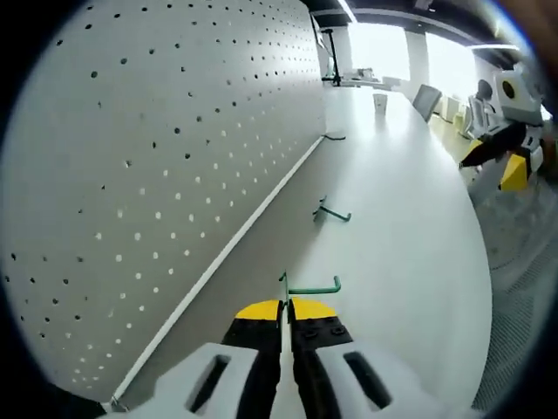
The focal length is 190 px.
depth from camera for point (287,87)
[centimetres] 24.9
point (248,133) or point (302,73) nearer to camera point (248,133)
Is point (226,261) in front of point (374,191), as seen from the camera? (Y/N) Y
